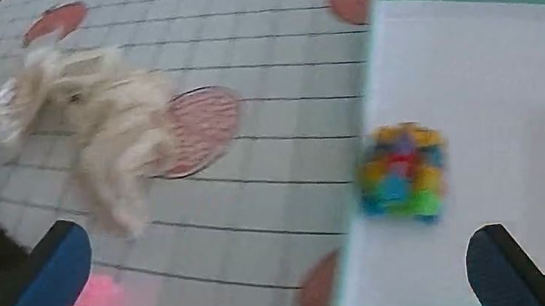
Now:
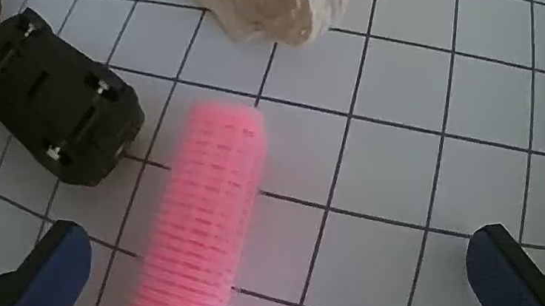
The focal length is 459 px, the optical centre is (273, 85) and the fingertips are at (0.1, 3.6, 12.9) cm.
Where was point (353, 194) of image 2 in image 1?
out of view
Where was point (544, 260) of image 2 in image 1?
out of view
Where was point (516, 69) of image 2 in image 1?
[274, 233]
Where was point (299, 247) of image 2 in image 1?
out of view
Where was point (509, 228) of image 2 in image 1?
out of view
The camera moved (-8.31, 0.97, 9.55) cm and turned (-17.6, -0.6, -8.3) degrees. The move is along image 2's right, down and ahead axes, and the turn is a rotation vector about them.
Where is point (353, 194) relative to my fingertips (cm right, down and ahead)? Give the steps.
Match in image 1: out of view, so can't triangulate
Estimated depth ≈ 12.9 cm
Right of the camera = (x - centre x) · depth / focal length = (353 - 273) · 12.9 / 459 = 2.2 cm
Down from the camera = (y - centre y) · depth / focal length = (194 - 85) · 12.9 / 459 = 3.1 cm
Offset = (right, down, depth) - fingertips = (2.2, 3.1, 12.9) - (0.1, 3.6, 12.9) = (2.1, -0.5, 0.0) cm
Would the fingertips close on that exact spot? maybe
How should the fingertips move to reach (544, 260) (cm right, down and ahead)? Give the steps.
Match in image 1: out of view, so can't triangulate
Estimated depth ≈ 11.1 cm
Right of the camera ≈ 8.0 cm
Down from the camera ≈ 5.2 cm
Offset = (right, down, depth) - fingertips = (8.0, 5.2, 11.1) - (0.1, 3.6, 12.9) = (7.9, 1.6, -1.8) cm
Would the fingertips close on that exact spot? no
